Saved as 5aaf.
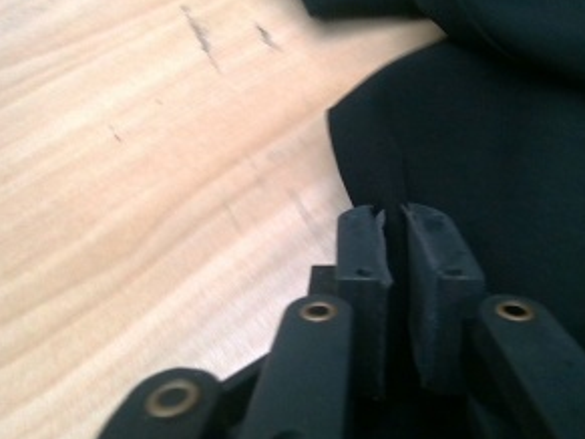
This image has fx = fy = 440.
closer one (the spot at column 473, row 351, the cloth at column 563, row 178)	the spot at column 473, row 351
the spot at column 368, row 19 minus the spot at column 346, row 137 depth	3.0 centimetres
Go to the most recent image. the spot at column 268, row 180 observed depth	13.5 centimetres
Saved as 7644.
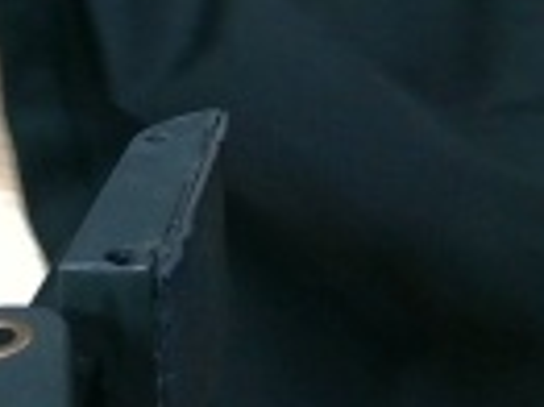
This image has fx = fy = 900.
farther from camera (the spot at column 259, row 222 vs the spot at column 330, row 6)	the spot at column 330, row 6
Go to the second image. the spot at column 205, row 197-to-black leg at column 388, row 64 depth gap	11.4 centimetres
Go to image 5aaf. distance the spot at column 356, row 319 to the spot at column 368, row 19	11.7 centimetres
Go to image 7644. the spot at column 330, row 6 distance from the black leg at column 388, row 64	2.3 centimetres
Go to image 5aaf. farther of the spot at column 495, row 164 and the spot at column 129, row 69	the spot at column 129, row 69
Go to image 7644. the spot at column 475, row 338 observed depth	17.0 centimetres
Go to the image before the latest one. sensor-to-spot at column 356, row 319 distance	7.6 centimetres
